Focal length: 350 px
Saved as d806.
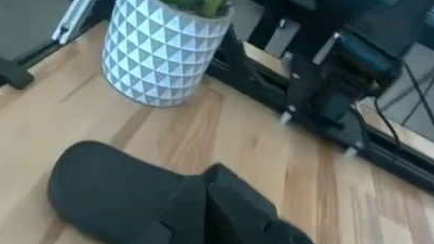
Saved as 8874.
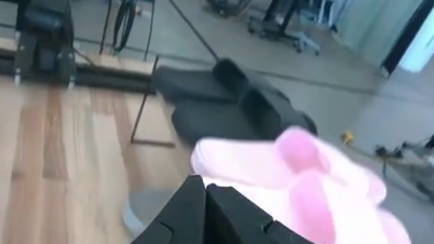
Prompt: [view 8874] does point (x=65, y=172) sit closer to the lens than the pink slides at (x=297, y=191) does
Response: Nope

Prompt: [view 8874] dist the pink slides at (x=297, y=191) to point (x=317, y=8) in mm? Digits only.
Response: 4847

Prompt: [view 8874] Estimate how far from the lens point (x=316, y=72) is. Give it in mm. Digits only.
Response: 4421

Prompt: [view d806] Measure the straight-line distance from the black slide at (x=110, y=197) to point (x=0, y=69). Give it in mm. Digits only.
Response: 195

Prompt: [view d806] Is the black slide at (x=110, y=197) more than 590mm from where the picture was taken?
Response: Nope

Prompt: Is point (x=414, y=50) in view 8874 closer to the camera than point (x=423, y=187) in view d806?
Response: Nope

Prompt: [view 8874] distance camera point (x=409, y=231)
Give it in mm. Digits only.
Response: 2355

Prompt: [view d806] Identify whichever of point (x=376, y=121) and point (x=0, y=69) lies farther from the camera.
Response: point (x=376, y=121)

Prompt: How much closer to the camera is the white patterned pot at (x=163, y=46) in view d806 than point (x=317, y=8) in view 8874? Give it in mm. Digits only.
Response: 4438

